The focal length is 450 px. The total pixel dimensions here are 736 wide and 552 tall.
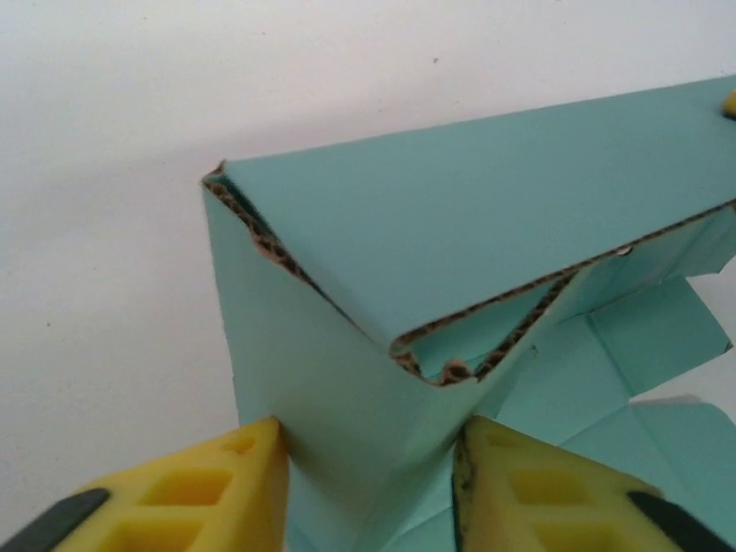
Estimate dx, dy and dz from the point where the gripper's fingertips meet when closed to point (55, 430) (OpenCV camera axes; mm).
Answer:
(-87, 8, 31)

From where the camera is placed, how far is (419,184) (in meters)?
0.073

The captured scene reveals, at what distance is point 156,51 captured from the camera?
0.188 m

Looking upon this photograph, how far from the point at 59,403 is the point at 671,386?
22.2cm

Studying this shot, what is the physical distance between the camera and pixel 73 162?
0.157 metres

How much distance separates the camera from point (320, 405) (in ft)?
0.235

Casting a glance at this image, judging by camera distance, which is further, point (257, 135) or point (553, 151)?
point (257, 135)

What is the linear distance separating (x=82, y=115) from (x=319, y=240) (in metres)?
0.155

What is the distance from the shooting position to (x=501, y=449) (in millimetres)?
77

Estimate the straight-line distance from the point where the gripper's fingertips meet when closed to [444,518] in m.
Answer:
0.067

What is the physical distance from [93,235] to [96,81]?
69 mm

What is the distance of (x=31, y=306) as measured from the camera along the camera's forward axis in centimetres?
13.5

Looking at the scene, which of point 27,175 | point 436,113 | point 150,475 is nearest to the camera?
point 150,475

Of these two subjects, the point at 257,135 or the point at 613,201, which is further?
the point at 257,135

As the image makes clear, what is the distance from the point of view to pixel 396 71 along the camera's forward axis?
0.738 ft

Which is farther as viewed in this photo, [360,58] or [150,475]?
[360,58]

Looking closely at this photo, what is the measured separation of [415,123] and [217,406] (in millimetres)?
152

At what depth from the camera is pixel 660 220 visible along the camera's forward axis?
0.259 ft

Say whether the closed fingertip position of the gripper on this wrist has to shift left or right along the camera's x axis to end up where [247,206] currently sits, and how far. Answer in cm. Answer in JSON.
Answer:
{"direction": "left", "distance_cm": 1.8}

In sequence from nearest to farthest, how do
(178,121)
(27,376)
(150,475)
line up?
1. (150,475)
2. (27,376)
3. (178,121)

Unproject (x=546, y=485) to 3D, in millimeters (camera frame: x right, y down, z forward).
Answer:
(29, 33, 71)

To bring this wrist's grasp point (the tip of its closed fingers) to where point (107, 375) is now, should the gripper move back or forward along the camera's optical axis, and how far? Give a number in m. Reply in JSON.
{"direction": "forward", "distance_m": 0.040}

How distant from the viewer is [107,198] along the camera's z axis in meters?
0.155

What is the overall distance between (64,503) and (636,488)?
8.1 cm

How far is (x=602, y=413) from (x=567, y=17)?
0.260m

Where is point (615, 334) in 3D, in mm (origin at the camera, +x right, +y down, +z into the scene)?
(106, 24, 187)

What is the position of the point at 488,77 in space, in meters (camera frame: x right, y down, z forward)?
(0.068, -0.108, 0.244)
